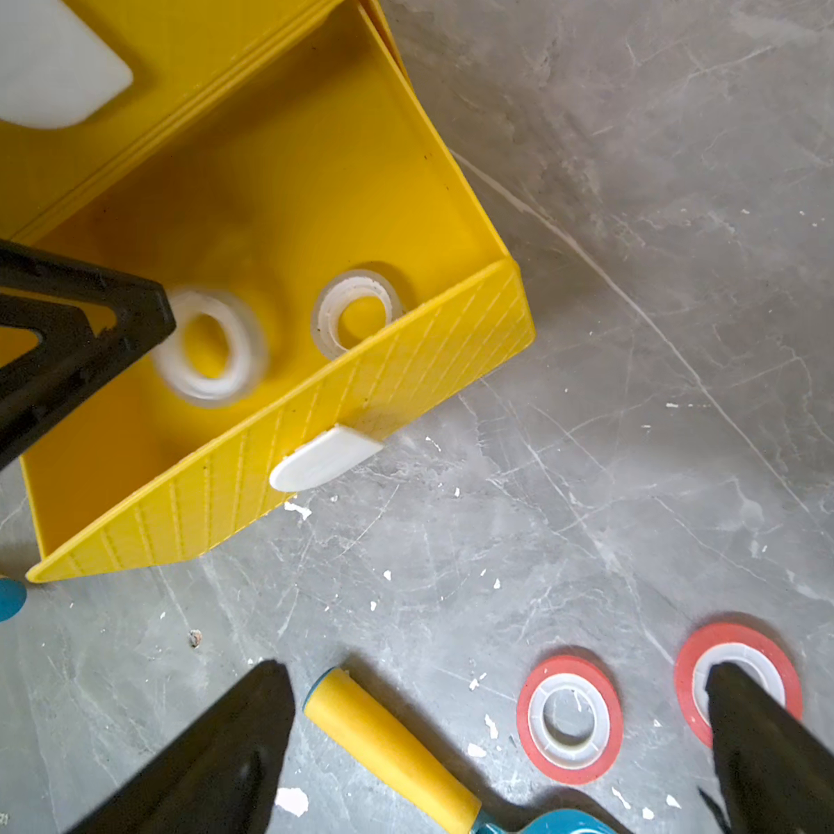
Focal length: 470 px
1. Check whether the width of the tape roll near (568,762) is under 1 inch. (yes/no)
no
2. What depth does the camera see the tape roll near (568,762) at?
roughly 8.9 inches
